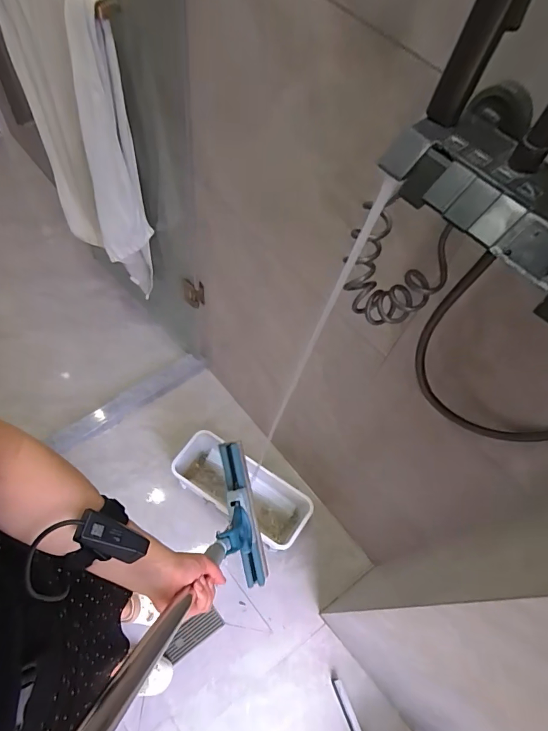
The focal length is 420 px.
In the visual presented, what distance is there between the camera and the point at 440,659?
0.724m

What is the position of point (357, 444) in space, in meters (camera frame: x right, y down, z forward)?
(0.216, 0.231, 1.144)

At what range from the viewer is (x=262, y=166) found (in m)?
0.966

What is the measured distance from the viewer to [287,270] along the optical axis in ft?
3.419

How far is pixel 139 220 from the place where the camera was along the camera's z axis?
4.116 ft

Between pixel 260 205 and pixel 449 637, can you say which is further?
pixel 260 205

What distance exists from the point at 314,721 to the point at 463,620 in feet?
2.767

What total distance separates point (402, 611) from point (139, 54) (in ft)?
3.898

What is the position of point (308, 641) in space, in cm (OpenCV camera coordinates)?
(10.8, 88.2, 118.6)

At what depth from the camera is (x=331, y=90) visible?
73.7 cm

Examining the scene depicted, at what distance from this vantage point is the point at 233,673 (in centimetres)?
110.0

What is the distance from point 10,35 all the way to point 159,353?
96.4cm

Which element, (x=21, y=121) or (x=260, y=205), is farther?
(x=21, y=121)

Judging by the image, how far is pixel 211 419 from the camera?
1.569 m

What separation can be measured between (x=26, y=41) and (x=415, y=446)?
1282mm

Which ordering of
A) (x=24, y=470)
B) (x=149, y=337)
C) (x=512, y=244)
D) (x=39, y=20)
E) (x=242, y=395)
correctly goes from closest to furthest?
(x=24, y=470) → (x=512, y=244) → (x=39, y=20) → (x=242, y=395) → (x=149, y=337)

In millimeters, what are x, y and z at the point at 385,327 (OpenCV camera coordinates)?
(192, -53, 825)

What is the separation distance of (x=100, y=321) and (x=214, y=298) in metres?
0.695

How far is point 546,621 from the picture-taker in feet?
1.471

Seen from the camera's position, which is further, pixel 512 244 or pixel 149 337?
pixel 149 337

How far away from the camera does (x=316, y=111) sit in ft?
2.576

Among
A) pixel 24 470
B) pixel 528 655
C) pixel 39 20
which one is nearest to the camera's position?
pixel 24 470

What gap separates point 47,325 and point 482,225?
1.719 meters
